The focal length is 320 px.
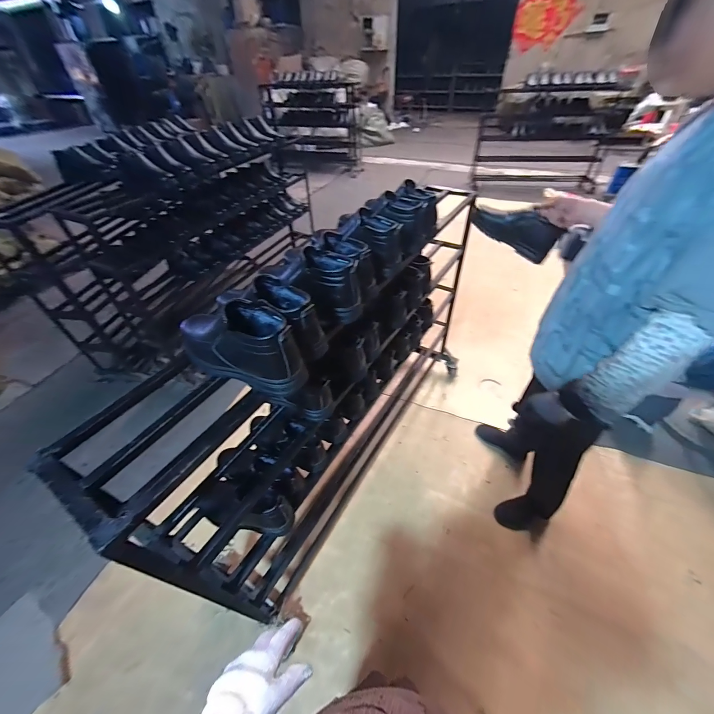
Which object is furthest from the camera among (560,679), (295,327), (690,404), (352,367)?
(690,404)

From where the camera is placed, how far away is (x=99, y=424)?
0.546m

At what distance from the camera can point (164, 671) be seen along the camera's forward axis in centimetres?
100.2

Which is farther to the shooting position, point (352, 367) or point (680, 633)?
point (680, 633)

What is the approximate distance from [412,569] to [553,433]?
0.752 metres

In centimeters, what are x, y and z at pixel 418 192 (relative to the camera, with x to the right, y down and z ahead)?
(18.6, -49.3, 95.4)

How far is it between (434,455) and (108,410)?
1.342 m

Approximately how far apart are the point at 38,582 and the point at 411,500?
1.442m

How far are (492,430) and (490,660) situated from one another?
87.2 centimetres

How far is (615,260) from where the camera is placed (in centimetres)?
68.0

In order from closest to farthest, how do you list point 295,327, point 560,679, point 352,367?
point 295,327 < point 352,367 < point 560,679

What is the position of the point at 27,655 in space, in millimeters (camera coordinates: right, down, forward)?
(-1059, 957, 1022)

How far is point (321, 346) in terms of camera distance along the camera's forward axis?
628 mm

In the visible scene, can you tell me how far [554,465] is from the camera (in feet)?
3.871

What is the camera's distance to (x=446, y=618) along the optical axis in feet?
3.779

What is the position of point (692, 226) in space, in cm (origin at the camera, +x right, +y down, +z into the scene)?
(58.0, -22.5, 55.1)

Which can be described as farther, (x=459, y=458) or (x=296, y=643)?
(x=459, y=458)

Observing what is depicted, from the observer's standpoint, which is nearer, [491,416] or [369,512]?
[369,512]

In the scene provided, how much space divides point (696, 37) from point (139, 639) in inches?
79.53

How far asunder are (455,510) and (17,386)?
241.6 cm

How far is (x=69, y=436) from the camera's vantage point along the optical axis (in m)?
0.515

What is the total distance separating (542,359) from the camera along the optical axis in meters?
0.947

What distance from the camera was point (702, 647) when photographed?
42.51 inches
